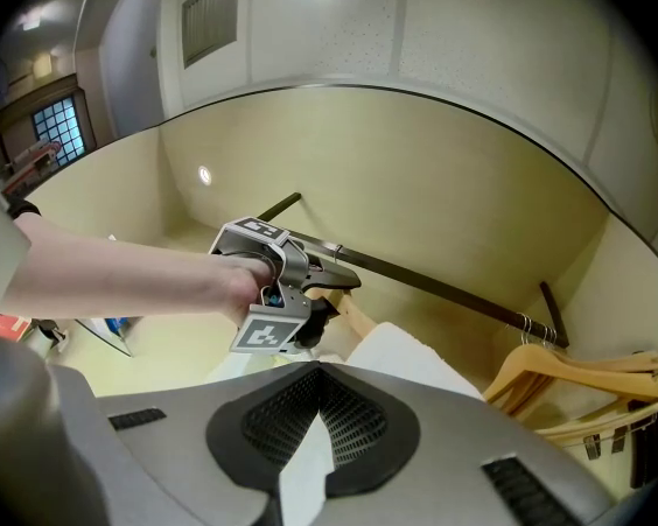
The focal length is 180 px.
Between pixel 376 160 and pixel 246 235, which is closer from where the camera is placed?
pixel 246 235

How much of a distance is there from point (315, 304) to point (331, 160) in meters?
0.357

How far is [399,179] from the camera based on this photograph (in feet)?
1.205

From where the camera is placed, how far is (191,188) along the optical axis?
70.5 cm

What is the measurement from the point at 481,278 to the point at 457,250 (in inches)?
4.75

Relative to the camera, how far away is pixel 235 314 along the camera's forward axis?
13.8cm

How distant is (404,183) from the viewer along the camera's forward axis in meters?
0.369

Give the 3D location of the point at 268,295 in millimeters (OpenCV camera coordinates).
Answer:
(-57, 31, 159)

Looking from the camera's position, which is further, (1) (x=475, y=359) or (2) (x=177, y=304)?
(1) (x=475, y=359)

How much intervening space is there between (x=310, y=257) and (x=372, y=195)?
285mm

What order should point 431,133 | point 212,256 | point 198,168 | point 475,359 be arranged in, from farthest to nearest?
point 198,168
point 475,359
point 431,133
point 212,256

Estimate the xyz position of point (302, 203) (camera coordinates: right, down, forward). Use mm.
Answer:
(-79, -182, 521)

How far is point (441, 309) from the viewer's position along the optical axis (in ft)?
1.738

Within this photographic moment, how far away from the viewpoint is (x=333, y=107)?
0.322 m

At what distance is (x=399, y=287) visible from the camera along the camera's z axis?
0.556 m

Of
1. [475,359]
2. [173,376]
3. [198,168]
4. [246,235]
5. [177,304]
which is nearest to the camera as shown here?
[177,304]

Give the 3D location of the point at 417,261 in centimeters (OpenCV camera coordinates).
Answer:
(25.0, -0.5, 47.6)

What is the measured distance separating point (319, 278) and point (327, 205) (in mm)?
340

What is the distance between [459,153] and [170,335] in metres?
0.885

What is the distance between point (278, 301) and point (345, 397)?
10.1 cm

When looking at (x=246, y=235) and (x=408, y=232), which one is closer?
(x=246, y=235)

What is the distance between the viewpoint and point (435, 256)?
1.440 feet

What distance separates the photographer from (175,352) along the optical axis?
37.6 centimetres
